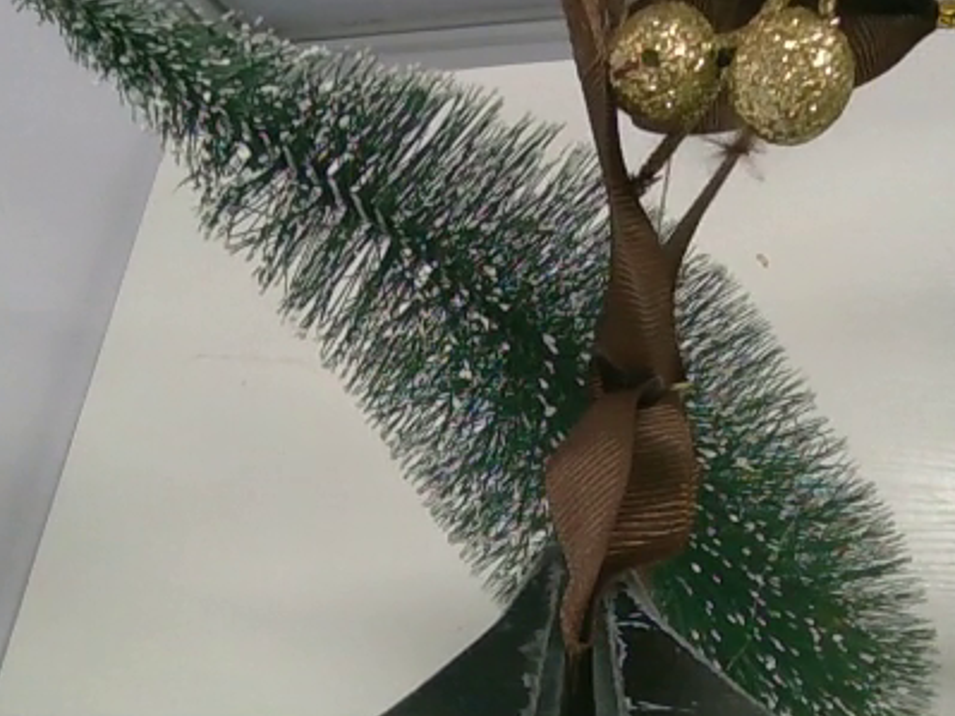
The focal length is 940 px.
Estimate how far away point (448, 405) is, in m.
0.204
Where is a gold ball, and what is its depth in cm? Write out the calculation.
Pixel: (793, 63)
Edges: (745, 119), (836, 28)
Apparent span = sqrt((836 - 745)^2 + (119 - 28)^2) = 129 px
Real span ≈ 1.4 cm
Depth = focal length * real span / apparent span = 940 * 1.4 / 129 = 10.2 cm
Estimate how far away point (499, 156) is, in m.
0.203
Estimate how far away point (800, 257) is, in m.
0.527
